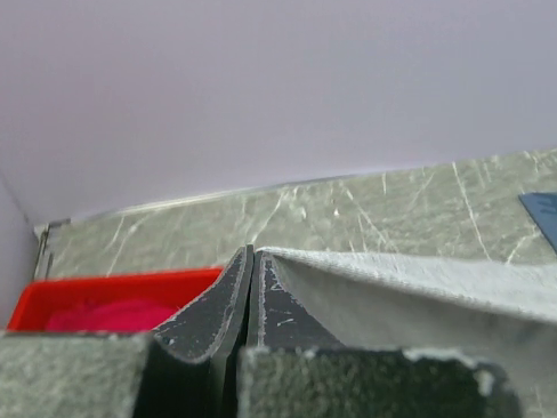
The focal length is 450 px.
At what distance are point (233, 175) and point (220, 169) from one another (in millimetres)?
28

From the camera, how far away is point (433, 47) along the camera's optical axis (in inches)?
29.11

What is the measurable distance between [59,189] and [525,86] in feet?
2.86

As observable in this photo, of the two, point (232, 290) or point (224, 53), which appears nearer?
point (232, 290)

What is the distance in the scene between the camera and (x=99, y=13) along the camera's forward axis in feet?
1.98

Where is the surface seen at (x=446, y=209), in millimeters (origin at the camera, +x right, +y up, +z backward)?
(306, -1, -813)

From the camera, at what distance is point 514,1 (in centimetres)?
71.0

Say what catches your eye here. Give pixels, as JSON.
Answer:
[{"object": "grey garment", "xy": [459, 296]}]

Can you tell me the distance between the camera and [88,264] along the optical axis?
74.9 centimetres

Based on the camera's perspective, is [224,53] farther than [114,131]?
No

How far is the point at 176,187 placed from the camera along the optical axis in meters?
0.84

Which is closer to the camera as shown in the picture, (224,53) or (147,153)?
(224,53)

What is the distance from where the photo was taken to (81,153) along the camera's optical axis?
0.75 m

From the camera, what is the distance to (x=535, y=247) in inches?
29.14

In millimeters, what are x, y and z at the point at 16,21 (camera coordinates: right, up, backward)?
(-350, 251, -586)

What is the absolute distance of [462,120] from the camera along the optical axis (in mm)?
860

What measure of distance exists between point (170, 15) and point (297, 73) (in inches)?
8.51

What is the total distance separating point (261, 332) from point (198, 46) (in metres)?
0.65
